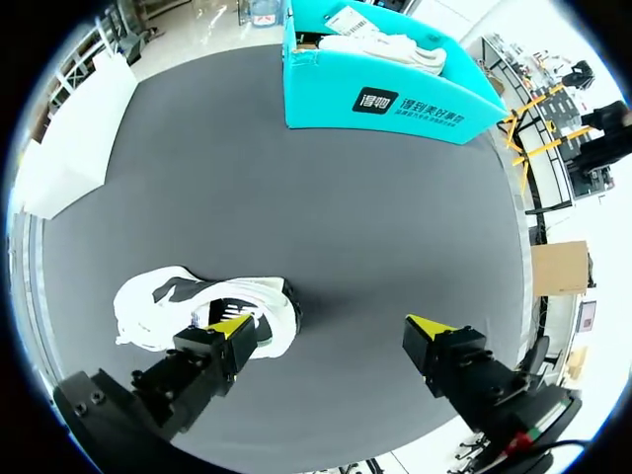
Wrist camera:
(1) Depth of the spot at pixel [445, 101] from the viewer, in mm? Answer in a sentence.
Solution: I'd estimate 232 mm.
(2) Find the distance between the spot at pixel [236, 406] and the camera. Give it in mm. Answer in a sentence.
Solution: The depth is 234 mm.
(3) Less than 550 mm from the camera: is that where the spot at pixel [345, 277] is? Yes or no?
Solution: yes
